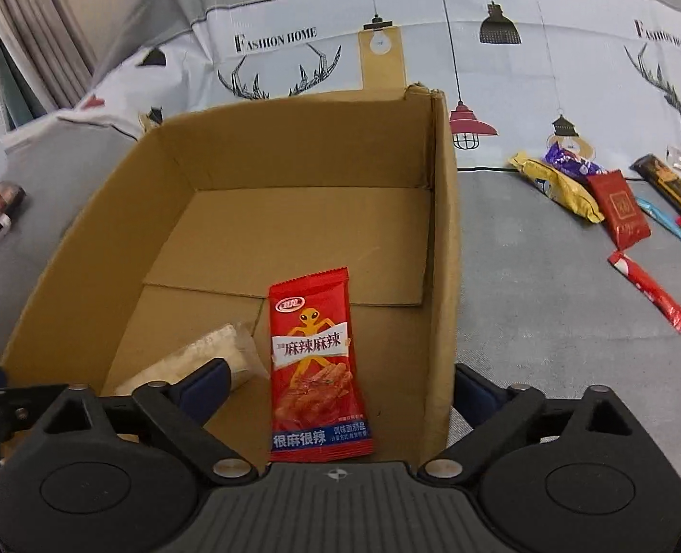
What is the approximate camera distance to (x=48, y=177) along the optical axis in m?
0.29

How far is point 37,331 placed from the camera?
0.651 feet

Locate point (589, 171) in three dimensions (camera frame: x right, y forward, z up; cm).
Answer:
(26.0, 29.9, 11.0)

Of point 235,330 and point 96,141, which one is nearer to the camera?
point 235,330

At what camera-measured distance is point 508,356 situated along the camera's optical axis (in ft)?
0.80

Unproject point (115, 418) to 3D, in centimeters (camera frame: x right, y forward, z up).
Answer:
(-5.9, 7.6, -3.7)

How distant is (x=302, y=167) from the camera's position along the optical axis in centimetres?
34.0

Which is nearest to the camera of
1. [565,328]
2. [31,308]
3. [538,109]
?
[31,308]

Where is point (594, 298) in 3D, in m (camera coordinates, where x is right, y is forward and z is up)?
(0.216, 0.250, -0.018)

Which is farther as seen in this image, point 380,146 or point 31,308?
point 380,146

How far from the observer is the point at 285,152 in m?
0.33

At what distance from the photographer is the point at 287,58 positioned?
457mm

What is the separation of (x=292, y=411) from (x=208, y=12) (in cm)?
56.7

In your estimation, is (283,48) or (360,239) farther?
(283,48)

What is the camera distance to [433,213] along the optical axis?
0.30 metres

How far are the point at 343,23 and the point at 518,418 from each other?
524mm

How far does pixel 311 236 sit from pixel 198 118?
16.7cm

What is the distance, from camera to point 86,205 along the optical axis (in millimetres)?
249

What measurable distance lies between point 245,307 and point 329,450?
5.37 inches

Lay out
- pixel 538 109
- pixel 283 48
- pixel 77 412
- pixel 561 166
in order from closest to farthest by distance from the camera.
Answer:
pixel 77 412 < pixel 561 166 < pixel 538 109 < pixel 283 48

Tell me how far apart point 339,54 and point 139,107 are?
0.28 metres

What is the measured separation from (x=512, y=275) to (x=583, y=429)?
0.793 feet

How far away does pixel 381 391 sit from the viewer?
22.2cm
